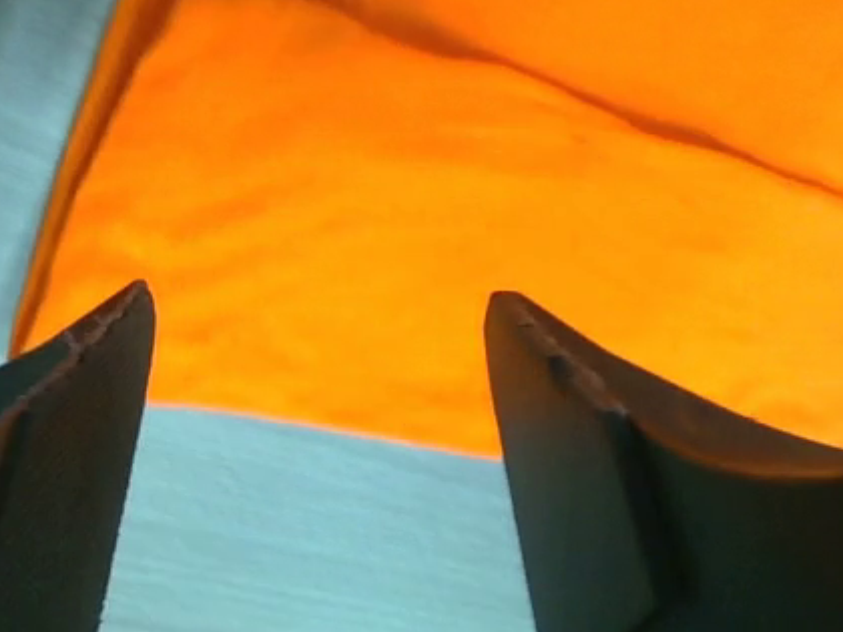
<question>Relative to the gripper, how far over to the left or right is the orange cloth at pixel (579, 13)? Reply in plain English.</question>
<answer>Lining my fingers up with the orange cloth at pixel (579, 13) takes a sideways move of 6.1 centimeters to the right.</answer>
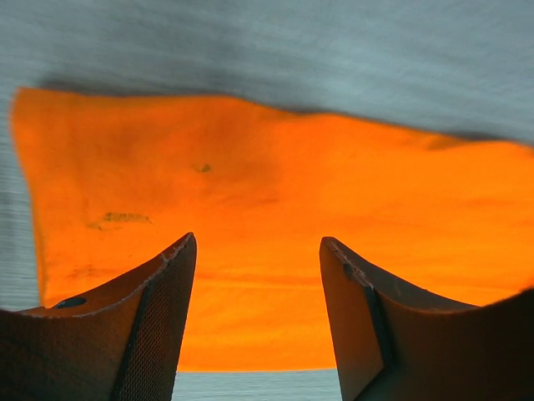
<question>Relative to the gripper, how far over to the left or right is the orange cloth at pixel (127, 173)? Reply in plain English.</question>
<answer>Lining my fingers up with the orange cloth at pixel (127, 173) takes a sideways move of 6.6 centimeters to the left.</answer>
